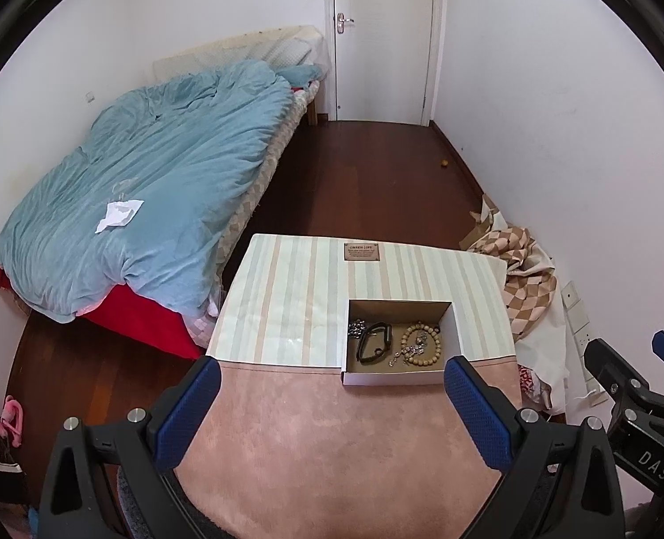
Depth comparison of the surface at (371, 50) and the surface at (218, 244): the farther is the surface at (371, 50).
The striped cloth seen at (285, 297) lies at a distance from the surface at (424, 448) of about 0.4 metres.
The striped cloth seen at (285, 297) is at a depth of 0.5 metres.
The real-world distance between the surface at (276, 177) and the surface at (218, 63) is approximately 1.3 metres.
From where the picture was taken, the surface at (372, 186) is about 1.5 metres away.
